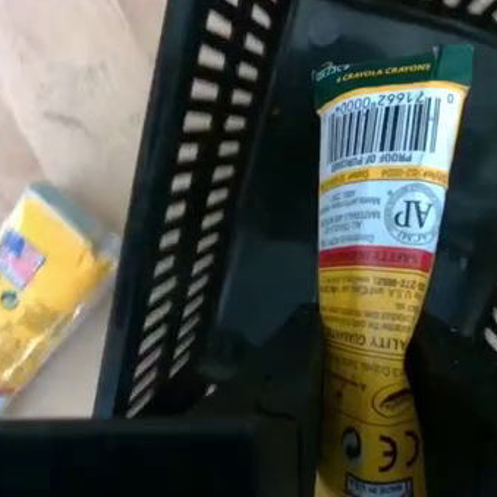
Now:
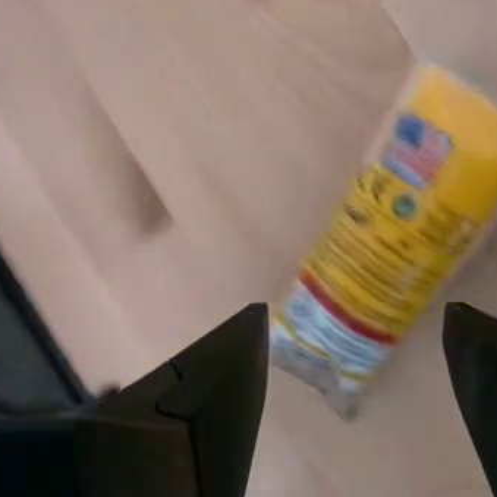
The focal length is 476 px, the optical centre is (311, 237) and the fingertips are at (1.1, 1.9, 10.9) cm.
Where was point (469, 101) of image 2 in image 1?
[59, 227]
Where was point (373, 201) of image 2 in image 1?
out of view
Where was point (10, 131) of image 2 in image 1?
out of view
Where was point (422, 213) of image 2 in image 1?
[22, 306]
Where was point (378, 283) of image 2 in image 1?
out of view
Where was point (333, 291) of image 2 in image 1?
out of view
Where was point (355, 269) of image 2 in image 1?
out of view
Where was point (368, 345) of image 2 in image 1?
out of view
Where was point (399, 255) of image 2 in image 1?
[5, 334]
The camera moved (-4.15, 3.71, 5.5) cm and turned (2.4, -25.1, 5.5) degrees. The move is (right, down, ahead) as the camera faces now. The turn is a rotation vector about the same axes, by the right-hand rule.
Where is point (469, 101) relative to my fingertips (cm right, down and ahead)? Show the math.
In image 1: (59, 227)
Lens distortion: small
Corrected for the turn = (59, 227) rotated by (-2.4, 25.1, -5.5) degrees = (288, 259)
Shift in x = 288 - 469 = -181 px
Pixels from centre = 288 - 311 = -23 px
Depth = (focal length * move right - pixels from centre * move ahead) / shift = (476 * (-4.15) - (-23) * 5.5) / (-181) = (-1975.4 - (-126.5)) / (-181) = -1848.9 / (-181) = 10.2 cm
Right of the camera = (x - centre x) * depth / focal length = (469 - 311) * 10.2 / 476 = 3.4 cm
Down from the camera = (y - centre y) * depth / focal length = (101 - 237) * 10.2 / 476 = -2.9 cm
Offset = (right, down, depth) - fingertips = (3.4, -2.9, 10.2) - (1.1, 1.9, 10.9) = (2.3, -4.8, -0.7) cm
Is that point where the fingertips would close? no
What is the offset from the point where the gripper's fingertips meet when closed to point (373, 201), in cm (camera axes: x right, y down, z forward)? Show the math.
In image 1: out of view, so can't triangulate
Depth by eye ≈ 11.2 cm
Right of the camera = (x - centre x) * depth / focal length = (373 - 311) * 11.2 / 476 = 1.5 cm
Down from the camera = (y - centre y) * depth / focal length = (201 - 237) * 11.2 / 476 = -0.8 cm
Offset = (right, down, depth) - fingertips = (1.5, -0.8, 11.2) - (1.1, 1.9, 10.9) = (0.4, -2.7, 0.3) cm
Is that point where the fingertips would close? no
